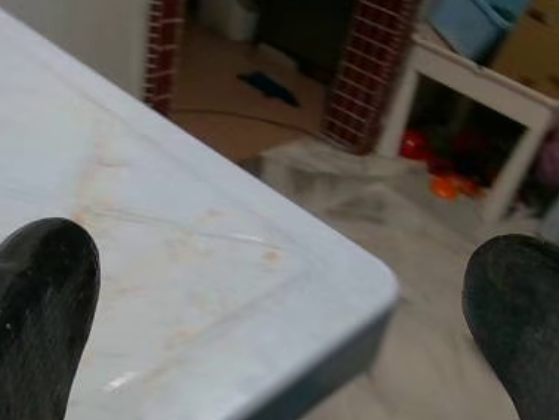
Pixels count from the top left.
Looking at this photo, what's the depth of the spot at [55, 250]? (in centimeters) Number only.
8.5
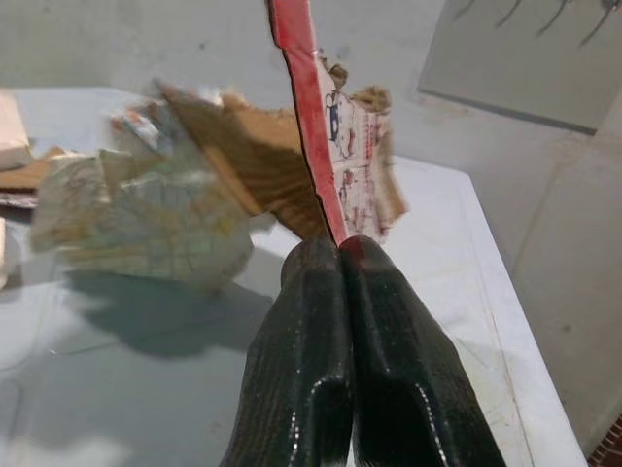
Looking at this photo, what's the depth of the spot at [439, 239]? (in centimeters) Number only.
39.3
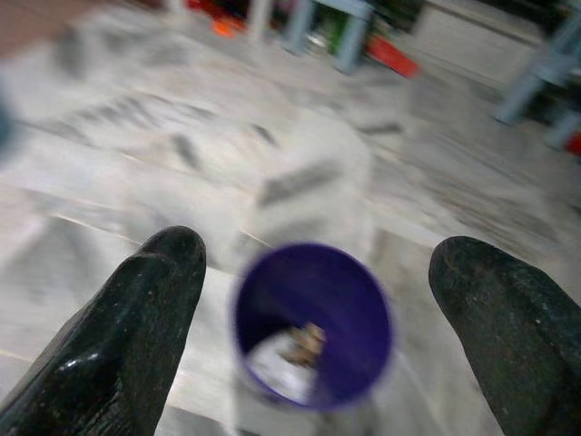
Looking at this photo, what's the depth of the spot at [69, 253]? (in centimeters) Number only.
89.1
